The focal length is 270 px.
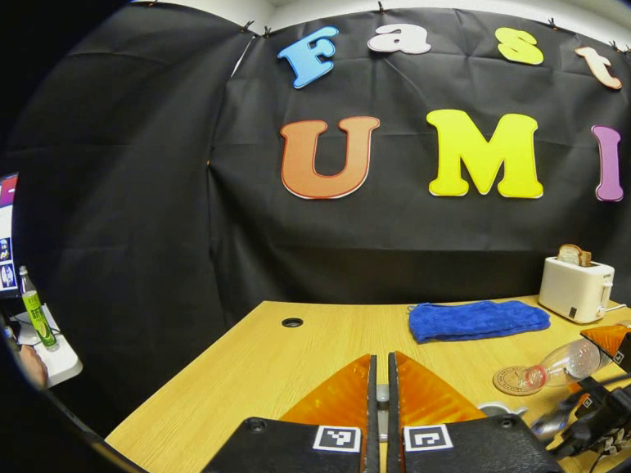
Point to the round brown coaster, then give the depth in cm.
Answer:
[514, 380], 26.9 cm

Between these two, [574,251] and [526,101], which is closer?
[574,251]

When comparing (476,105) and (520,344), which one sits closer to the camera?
(520,344)

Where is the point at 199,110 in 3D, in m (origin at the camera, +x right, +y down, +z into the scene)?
(-0.436, -0.485, 0.747)

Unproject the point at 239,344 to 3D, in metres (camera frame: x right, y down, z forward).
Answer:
(-0.174, 0.251, 0.496)

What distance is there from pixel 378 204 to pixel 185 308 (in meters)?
0.678

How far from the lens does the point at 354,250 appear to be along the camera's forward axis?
2.327ft

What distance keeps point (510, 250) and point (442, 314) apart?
0.967ft

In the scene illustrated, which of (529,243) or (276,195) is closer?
(529,243)

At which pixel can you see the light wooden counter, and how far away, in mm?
[256, 366], 417 mm

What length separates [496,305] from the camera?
51.4cm

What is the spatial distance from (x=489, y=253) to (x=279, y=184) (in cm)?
64.9

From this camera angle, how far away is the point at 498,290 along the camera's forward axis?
0.601 m

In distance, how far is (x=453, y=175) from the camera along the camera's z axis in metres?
0.621

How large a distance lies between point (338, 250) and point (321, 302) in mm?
195

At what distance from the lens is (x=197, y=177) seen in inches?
30.64

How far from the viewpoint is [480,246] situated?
0.596 metres

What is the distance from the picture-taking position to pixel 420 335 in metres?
0.469

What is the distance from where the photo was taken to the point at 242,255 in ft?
2.738

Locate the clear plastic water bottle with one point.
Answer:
(563, 364)
